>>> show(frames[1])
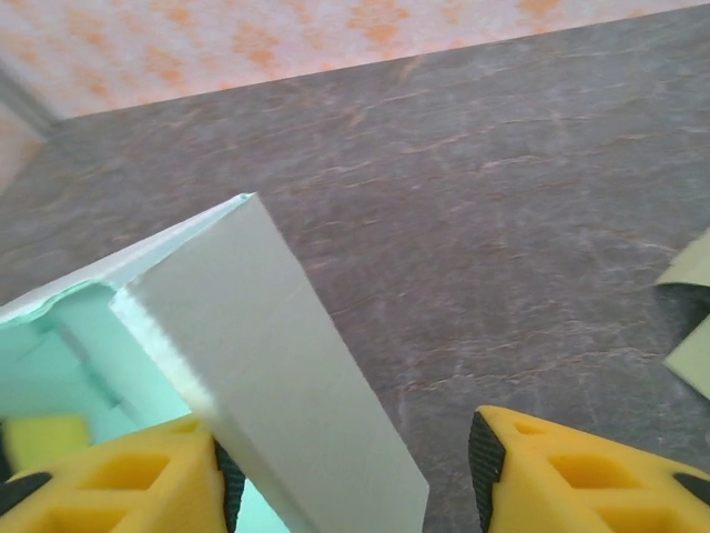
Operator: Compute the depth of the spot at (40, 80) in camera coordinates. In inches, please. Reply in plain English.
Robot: Looks like 24.2in.
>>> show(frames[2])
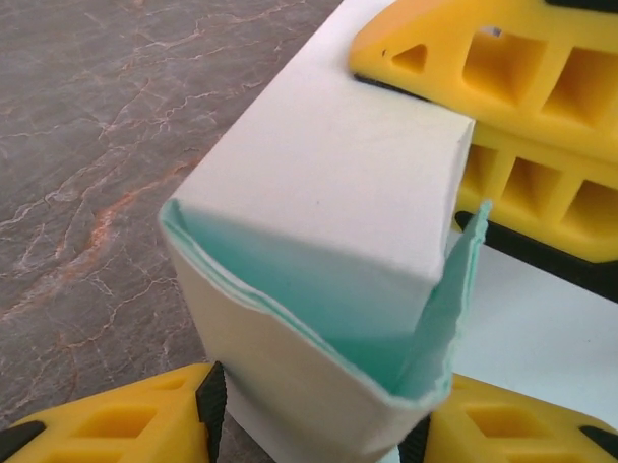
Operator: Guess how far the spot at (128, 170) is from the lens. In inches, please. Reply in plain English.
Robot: The spot at (128, 170) sits about 7.6in away.
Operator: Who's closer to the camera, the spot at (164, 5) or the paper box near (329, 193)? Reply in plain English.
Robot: That's the paper box near (329, 193).
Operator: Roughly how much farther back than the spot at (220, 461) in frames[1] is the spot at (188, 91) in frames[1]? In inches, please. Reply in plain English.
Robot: Roughly 18.3in farther from the camera.
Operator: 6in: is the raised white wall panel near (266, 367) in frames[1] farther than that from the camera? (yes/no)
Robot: No.
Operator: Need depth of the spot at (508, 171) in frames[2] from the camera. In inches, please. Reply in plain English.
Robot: It's roughly 2.8in from the lens.
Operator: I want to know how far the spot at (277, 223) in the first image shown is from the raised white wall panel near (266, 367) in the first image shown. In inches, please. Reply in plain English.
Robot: Around 10.9in, point to point.
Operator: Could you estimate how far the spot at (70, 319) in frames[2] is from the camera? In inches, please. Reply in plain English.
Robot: Estimated at 5.9in.
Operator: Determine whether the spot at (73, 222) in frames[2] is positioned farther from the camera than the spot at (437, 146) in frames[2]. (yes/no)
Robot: Yes.
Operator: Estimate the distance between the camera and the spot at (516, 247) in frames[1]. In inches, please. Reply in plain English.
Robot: Estimated at 10.5in.
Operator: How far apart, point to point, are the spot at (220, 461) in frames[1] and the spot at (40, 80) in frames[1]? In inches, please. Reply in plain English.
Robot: They're about 29.5in apart.
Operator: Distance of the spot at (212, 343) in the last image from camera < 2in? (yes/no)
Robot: No.
